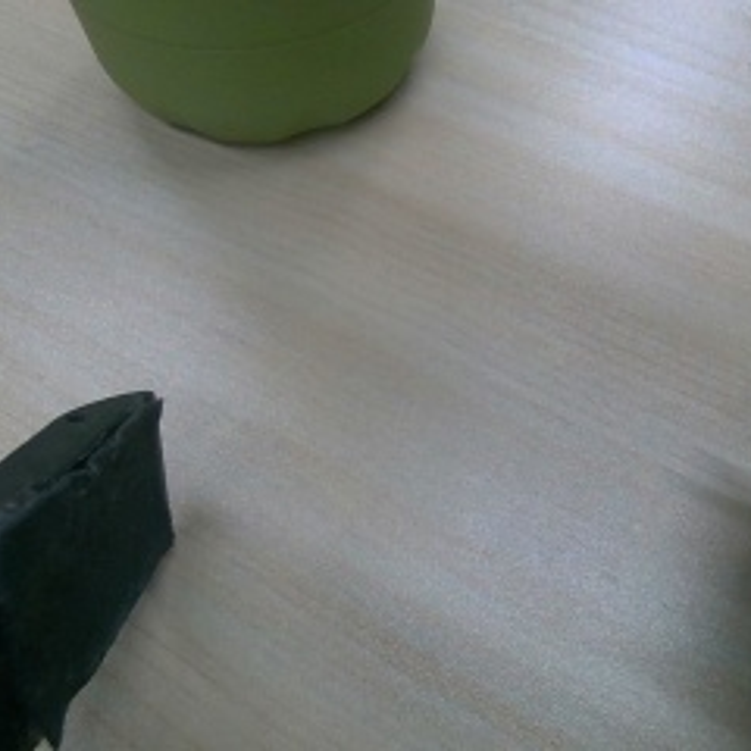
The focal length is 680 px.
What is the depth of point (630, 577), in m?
0.099
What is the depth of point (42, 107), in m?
0.143
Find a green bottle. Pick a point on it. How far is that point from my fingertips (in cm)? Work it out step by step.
Where the fingertips would meet: pixel (456, 414), depth ≈ 11.2 cm
Green bottle: pixel (258, 70), depth ≈ 11.7 cm
Ahead = object depth - fingertip depth = 11.7 - 11.2 = 0.5 cm
Right of the fingertips ≈ -3.4 cm
Down from the fingertips ≈ -5.9 cm
Straight-line distance = sqrt(ahead^2 + right^2 + down^2) = sqrt(0.5^2 + (-3.4)^2 + (-5.9)^2) = 6.8 cm
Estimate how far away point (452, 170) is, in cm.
13.5
